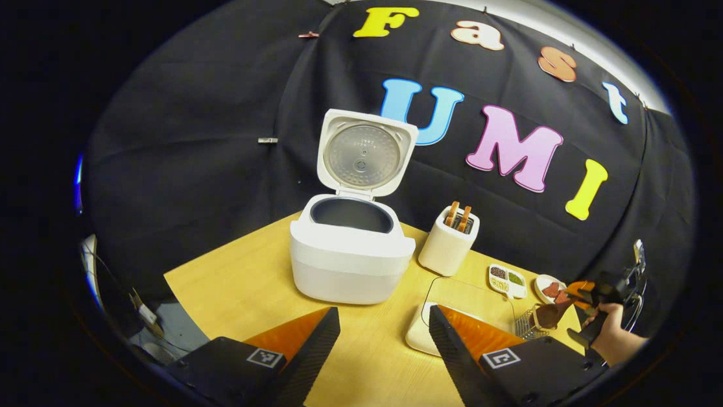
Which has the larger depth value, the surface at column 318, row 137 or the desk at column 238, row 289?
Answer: the surface at column 318, row 137
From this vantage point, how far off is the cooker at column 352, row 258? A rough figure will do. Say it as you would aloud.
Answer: thirty centimetres
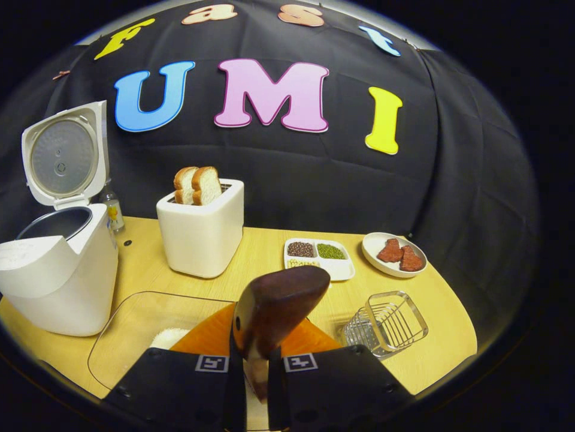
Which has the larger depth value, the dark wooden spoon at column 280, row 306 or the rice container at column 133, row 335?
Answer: the rice container
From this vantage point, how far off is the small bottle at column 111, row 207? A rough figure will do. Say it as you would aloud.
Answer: thirty-six centimetres
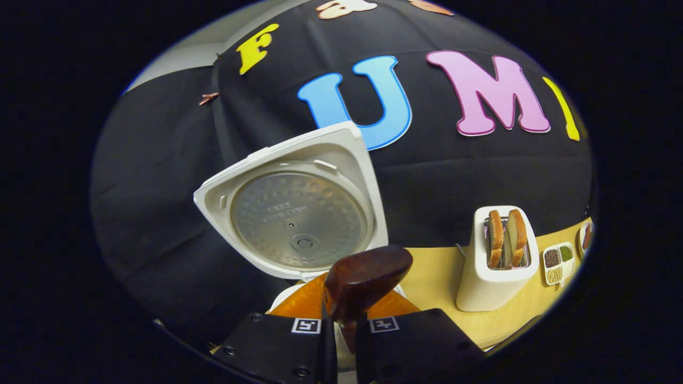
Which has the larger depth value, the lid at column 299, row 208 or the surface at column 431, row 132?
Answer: the surface at column 431, row 132
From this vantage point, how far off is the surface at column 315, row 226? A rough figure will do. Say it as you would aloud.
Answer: twenty-two centimetres
